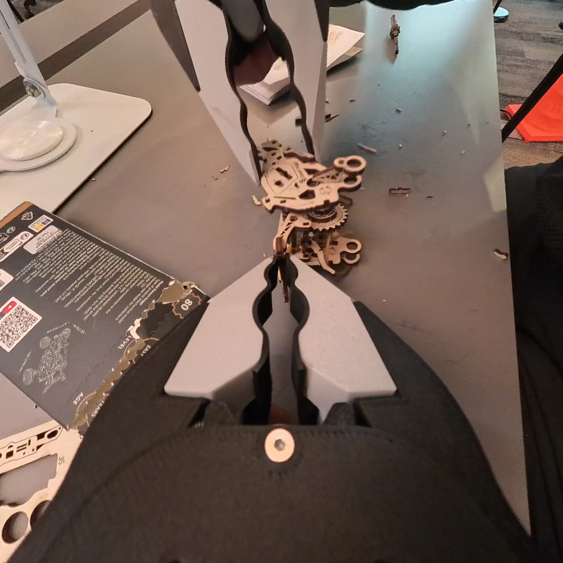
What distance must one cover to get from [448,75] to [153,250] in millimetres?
421

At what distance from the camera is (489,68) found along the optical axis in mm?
314

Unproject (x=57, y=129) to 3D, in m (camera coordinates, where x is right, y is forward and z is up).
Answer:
(-0.244, 0.257, 0.166)

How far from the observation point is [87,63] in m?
0.341

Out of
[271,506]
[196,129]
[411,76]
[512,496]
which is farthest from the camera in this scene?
[411,76]

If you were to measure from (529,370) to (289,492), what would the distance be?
0.200m

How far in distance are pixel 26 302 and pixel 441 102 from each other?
442mm

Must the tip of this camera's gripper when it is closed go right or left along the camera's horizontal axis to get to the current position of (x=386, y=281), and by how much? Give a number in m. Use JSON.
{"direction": "right", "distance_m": 0.081}

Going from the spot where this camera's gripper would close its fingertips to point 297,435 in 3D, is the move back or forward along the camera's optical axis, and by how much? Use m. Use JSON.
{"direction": "back", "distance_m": 0.101}

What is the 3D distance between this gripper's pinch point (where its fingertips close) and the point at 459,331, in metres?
0.135

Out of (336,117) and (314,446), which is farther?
(336,117)

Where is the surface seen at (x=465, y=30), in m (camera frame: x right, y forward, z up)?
(0.283, 0.363, 0.385)

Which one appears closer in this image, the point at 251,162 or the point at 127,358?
the point at 127,358

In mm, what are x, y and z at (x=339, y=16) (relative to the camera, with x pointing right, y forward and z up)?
(96, 394, 442)

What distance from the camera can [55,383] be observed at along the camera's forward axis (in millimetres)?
129

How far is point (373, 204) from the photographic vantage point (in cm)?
21.7

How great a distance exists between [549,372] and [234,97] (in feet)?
0.878

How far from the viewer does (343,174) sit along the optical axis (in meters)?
0.143

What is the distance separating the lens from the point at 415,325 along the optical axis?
16.8cm

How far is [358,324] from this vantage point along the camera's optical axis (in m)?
0.084

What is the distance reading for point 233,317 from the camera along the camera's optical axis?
0.286 feet

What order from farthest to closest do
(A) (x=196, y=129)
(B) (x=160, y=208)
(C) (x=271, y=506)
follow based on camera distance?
(A) (x=196, y=129) > (B) (x=160, y=208) > (C) (x=271, y=506)

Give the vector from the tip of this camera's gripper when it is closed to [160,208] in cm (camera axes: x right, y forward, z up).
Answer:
(-11.3, 6.8, 5.2)

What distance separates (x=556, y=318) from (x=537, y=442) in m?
0.086

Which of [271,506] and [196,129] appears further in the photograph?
[196,129]

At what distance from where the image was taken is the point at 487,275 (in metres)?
0.184

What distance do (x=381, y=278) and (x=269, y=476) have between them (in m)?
0.166
